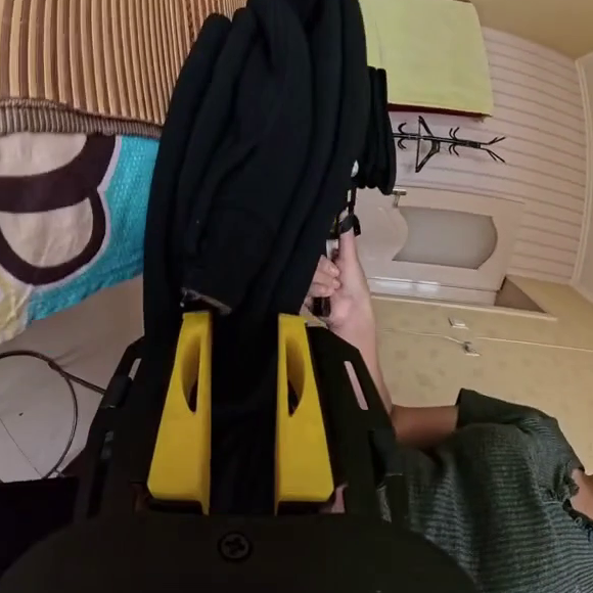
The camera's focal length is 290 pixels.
I want to know how far the point at (481, 283) is from the camera. Roughly is fine.

approx. 2.7 m

How long would a straight line from the point at (302, 468) to the point at (481, 283) be? Roughly is fine.

approx. 3.2 m

Checking: how far is the point at (429, 271) from my camera right now? Roughly is fine.

approx. 2.7 m

Which one is deeper in the image, the point at (302, 468) or the point at (406, 160)?

the point at (406, 160)

Report the depth value at the point at (495, 269). Roughly is fine.

approx. 2.6 m

Please determine how far apart the point at (124, 94) and the point at (429, 271) are. Roughly is fine.

approx. 2.9 m

